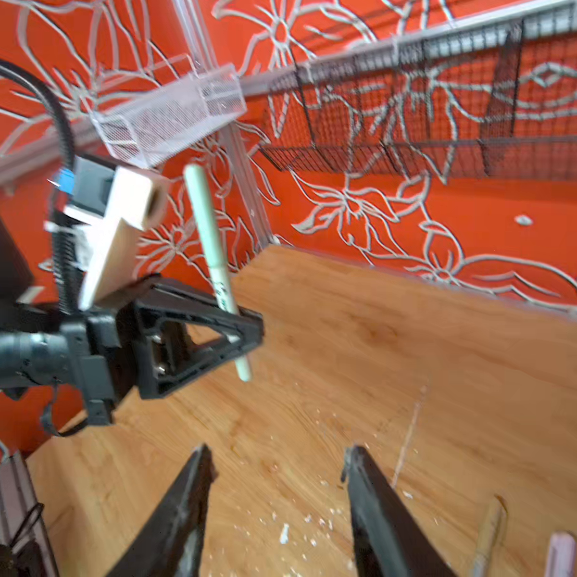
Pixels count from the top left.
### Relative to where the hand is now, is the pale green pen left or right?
left

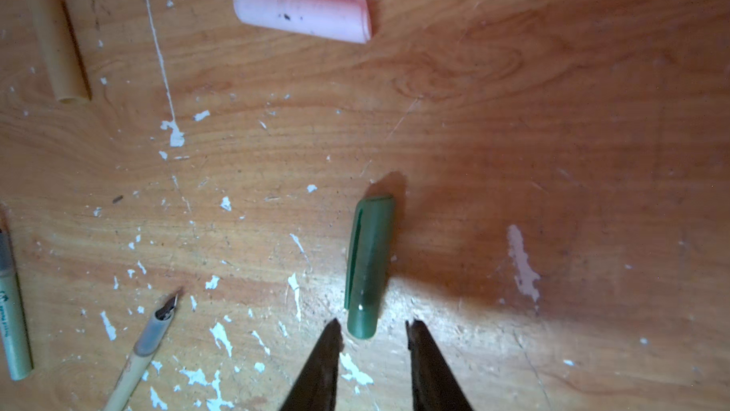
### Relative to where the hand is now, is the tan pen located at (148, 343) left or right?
left

